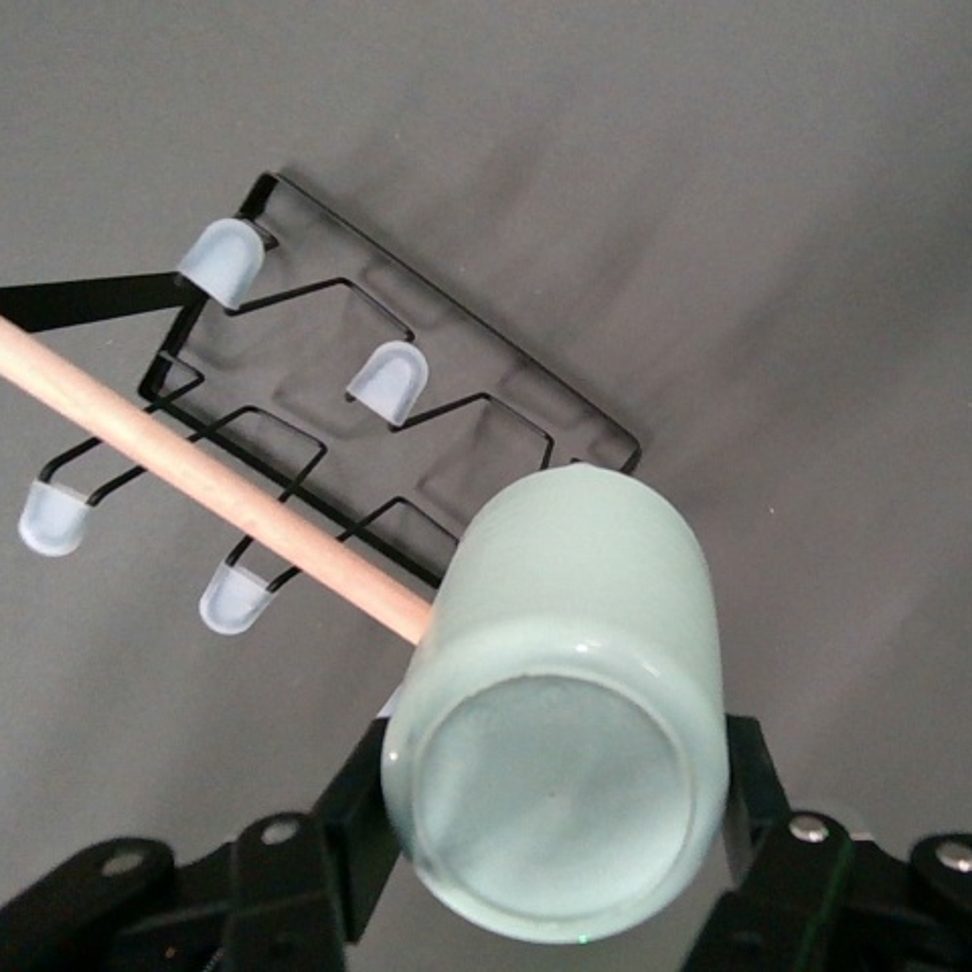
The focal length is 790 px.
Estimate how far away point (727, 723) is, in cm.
15.2
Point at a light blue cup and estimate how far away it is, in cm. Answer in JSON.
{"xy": [557, 740], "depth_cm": 12.2}
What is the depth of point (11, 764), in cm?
44.6
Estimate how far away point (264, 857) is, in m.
0.108
